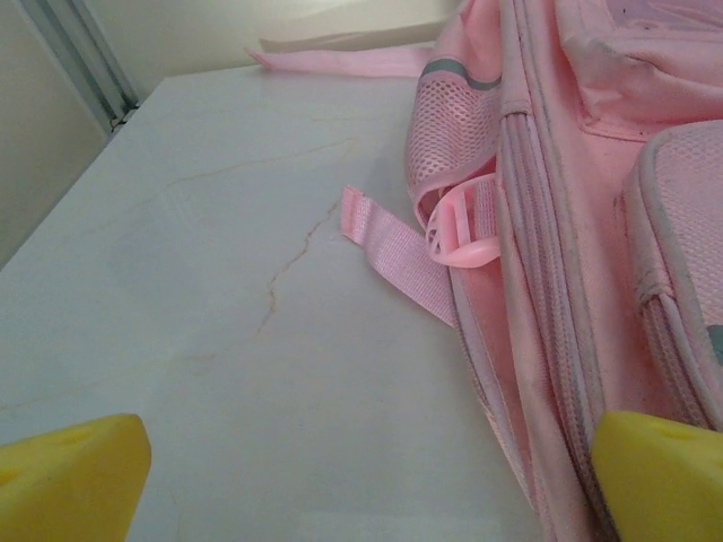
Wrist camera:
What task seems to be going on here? The gripper seems to be about to handle a pink backpack or one of its straps.
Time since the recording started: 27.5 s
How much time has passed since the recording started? 27.5 seconds
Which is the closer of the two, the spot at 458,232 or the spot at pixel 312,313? The spot at 458,232.
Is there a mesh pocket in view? Yes, there is.
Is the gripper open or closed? The gripper is open, with its two yellow fingers wide apart.
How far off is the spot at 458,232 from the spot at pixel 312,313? 0.077 metres.
